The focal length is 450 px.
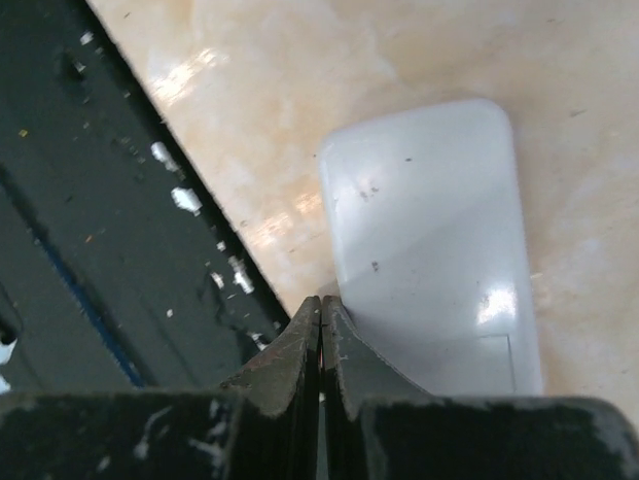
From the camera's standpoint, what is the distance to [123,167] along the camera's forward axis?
158 mm

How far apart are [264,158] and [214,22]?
0.149 feet

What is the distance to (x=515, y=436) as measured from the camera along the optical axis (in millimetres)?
31

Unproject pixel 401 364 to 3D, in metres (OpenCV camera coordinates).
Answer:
(0.025, 0.037, 0.131)

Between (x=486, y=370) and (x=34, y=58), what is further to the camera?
(x=34, y=58)

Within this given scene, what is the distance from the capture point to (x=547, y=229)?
0.130 m

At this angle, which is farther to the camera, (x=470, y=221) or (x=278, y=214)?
(x=278, y=214)

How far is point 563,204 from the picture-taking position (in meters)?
0.128

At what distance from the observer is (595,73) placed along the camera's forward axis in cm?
12.0

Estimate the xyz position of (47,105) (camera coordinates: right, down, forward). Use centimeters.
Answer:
(-9.6, -4.7, 16.0)

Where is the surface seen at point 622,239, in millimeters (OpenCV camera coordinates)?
(88, 0, 126)

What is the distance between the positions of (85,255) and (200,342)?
5.3 centimetres

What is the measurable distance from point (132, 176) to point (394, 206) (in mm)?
94

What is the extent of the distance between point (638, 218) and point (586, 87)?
41mm

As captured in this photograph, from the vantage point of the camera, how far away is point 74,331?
6.69 inches

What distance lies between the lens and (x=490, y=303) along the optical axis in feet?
0.403

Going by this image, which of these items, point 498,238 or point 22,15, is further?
point 22,15

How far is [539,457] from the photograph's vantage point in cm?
3.0

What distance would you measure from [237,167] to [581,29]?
4.30 inches

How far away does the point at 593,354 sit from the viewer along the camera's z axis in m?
0.133

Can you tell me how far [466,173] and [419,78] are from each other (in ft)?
0.111
